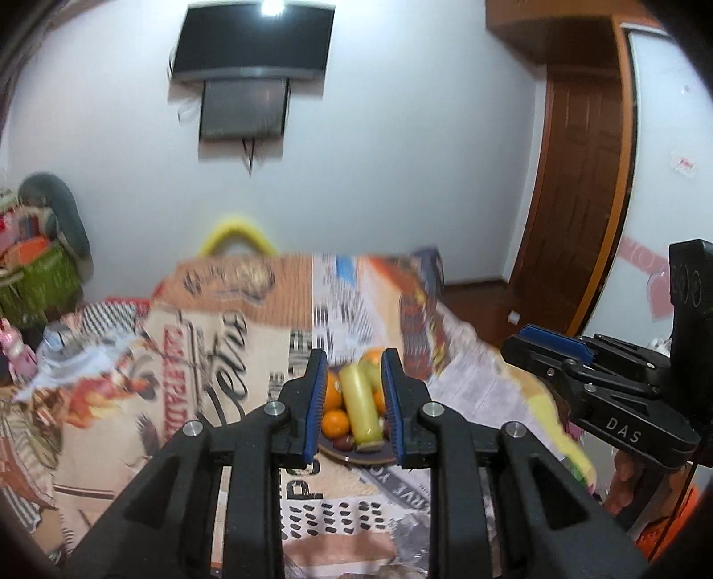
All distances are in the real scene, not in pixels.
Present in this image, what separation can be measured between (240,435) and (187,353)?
0.417 meters

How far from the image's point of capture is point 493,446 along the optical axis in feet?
0.203

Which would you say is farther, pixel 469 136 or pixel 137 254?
pixel 469 136

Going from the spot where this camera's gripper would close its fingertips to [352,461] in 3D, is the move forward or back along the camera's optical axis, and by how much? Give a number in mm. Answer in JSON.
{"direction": "forward", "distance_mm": 139}

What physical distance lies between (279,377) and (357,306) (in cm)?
24.2

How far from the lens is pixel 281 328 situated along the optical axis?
511mm

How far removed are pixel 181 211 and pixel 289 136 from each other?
0.640m

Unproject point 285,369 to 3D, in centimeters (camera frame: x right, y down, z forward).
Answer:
(-11.7, 13.4, 42.2)

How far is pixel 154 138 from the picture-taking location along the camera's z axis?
874mm

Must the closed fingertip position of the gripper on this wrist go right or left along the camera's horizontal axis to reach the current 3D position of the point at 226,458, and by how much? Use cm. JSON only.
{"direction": "left", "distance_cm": 3.8}

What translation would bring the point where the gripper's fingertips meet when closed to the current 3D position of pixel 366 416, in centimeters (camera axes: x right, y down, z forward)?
(1.1, 12.0, 17.0)

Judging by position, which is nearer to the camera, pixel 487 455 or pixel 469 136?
pixel 487 455

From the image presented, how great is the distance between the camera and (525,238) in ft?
6.298

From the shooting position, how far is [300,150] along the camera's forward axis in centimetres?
119.2

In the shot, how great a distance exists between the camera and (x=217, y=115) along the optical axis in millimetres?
901

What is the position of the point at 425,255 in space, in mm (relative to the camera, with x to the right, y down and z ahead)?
(396, -184, 1556)

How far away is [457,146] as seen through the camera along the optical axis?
1.470 m

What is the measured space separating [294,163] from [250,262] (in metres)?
0.782

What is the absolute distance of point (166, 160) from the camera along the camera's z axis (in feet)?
3.126

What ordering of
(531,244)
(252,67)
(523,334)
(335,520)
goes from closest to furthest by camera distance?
(523,334), (335,520), (252,67), (531,244)

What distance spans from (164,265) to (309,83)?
1.171m

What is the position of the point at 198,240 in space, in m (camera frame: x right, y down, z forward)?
(-0.792, -0.232, 1.197)

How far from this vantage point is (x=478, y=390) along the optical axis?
1.353 feet

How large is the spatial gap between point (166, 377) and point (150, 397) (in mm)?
50

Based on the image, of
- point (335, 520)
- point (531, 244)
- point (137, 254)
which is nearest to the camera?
point (335, 520)

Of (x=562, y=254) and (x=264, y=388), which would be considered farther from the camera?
(x=562, y=254)

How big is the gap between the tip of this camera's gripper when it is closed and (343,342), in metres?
0.379
